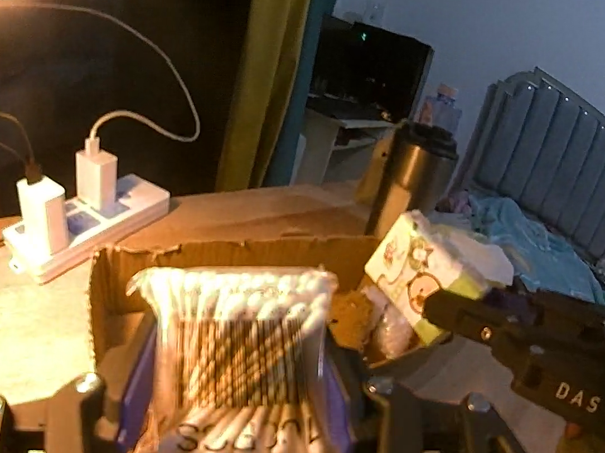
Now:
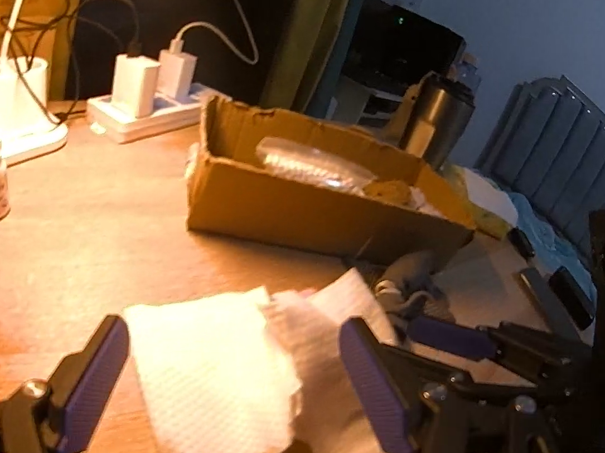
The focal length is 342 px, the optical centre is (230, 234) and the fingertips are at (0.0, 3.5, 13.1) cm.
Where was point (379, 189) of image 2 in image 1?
[333, 313]
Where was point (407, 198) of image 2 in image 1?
[369, 314]
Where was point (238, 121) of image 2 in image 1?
[138, 268]
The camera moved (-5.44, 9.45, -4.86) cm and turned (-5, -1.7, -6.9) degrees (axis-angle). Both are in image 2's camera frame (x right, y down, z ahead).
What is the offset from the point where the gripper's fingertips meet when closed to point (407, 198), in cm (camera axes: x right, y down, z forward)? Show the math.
Match in image 1: (369, 314)
Lens distortion: too large to triangulate
Depth by eye ≈ 29.5 cm
Right of the camera ≈ 17.0 cm
Down from the camera ≈ -3.5 cm
From the fingertips = (right, down, depth) − fingertips = (17.0, -3.5, 29.5) − (0.0, 3.5, 13.1) = (17.0, -7.0, 16.4) cm
Would closing now pinch that exact spot? no
